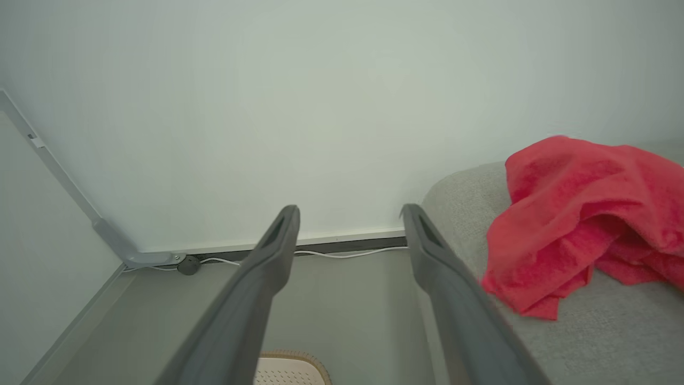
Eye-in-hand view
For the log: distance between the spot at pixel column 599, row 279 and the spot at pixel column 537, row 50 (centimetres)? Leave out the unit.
40.4
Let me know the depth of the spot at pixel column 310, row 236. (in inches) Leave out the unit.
27.9
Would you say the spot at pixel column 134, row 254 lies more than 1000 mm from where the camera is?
No
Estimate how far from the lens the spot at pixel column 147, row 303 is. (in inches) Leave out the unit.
26.8
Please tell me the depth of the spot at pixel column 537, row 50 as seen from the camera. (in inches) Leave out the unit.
17.1
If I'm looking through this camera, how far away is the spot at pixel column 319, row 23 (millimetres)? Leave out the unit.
433
